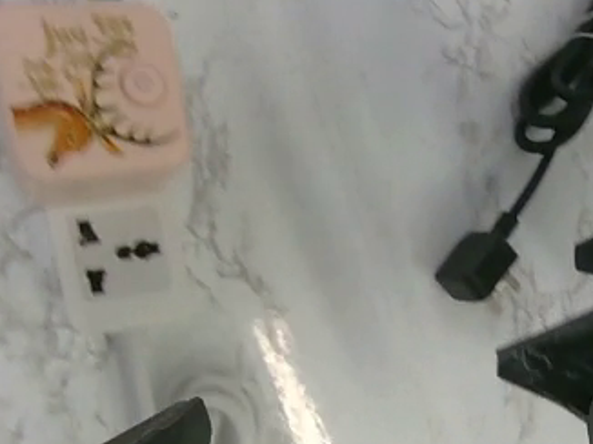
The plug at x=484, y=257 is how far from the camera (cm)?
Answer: Estimated at 35.6 centimeters.
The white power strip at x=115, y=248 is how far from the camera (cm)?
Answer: Estimated at 28.5 centimeters.
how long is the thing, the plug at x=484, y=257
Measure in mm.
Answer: It's 54 millimeters long.
